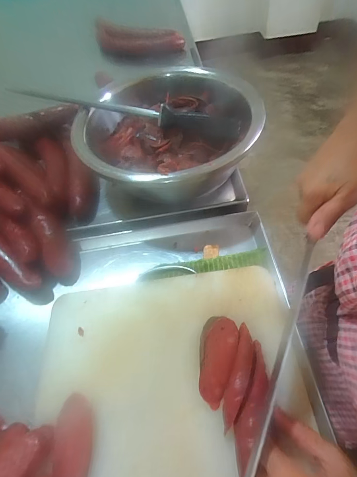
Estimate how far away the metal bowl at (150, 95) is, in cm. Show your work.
Edges: (70, 132), (262, 132)
True size ≈ 32.1 cm
Size in the image = 262 - 70 = 192 px
Focal length ≈ 280 px
Depth = focal length * true size / size in the image = 280 * 32.1 / 192 = 46.8 cm
